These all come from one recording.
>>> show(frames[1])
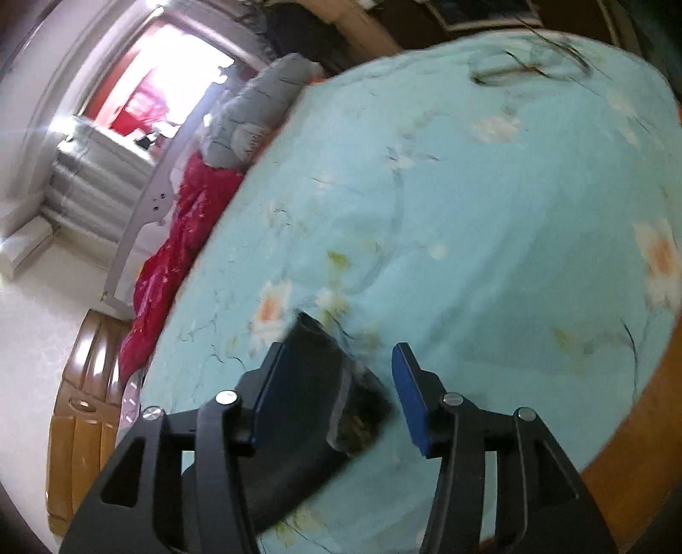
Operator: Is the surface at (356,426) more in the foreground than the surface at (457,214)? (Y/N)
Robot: Y
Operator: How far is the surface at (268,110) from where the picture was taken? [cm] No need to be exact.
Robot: 96
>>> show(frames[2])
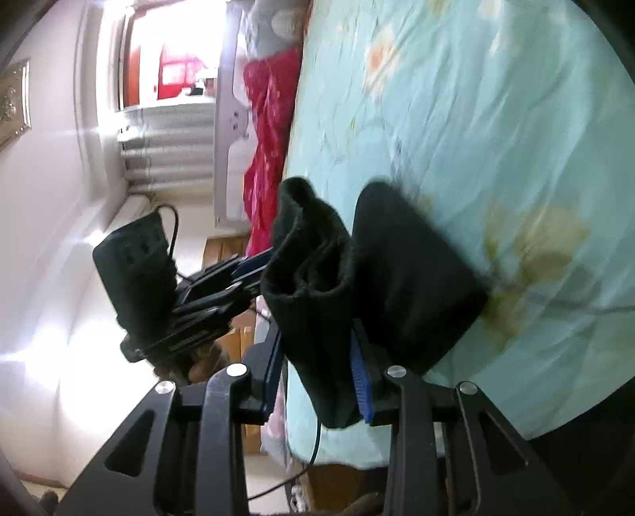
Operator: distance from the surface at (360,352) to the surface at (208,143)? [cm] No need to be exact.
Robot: 320
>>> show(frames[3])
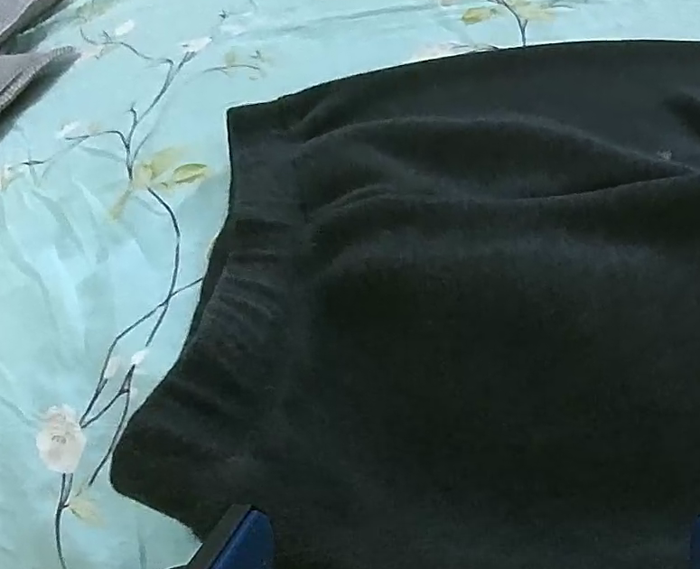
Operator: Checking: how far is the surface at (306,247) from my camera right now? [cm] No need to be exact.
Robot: 24
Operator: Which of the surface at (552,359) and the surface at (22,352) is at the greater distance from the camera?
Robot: surface at (22,352)
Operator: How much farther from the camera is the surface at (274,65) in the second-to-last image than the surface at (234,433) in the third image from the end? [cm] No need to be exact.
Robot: 72
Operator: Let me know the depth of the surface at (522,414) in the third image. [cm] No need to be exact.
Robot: 18
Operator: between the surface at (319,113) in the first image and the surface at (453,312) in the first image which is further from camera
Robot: surface at (319,113) in the first image
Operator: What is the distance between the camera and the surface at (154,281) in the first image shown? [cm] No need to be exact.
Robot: 114
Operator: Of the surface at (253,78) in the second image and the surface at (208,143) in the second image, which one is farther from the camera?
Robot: surface at (208,143) in the second image
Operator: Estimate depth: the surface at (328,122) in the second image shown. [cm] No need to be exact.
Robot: 42
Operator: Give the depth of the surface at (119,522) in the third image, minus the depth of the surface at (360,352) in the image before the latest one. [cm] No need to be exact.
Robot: 12
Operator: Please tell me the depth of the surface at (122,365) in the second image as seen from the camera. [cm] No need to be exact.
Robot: 144
